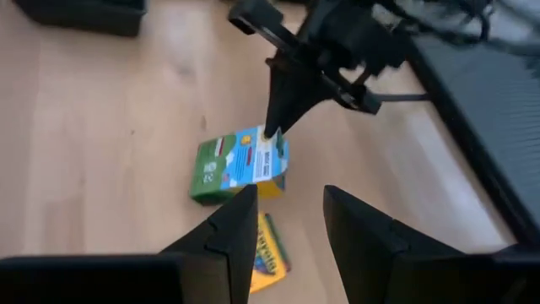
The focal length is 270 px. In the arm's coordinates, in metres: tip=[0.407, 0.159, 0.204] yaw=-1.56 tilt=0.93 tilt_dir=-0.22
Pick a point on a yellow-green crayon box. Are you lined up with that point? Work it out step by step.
Yellow-green crayon box: pixel (242, 159)
Where the gripper would land if lowered vertically: (218, 268)
Offset right in the image ≈ 0.006 m
Offset up in the image ≈ 0.099 m
Image right, in the arm's axes = (cos(yaw), sin(yaw)) = (cos(-1.56), sin(-1.56)) = (0.011, -1.000)
Image up, in the arm's axes = (-sin(yaw), cos(yaw)) = (1.000, 0.011)
Move = offset right × image right + offset up × image up = 0.006 × (0.011, -1.000) + 0.099 × (1.000, 0.011) = (0.099, -0.005) m
Target = tip + move = (0.407, 0.159) + (0.099, -0.005) = (0.506, 0.154) m
Length of the move = √(0.099² + (-0.005)²) = 0.099 m
Lined up (within 0.02 m)? 0.099 ≥ 0.02, so no
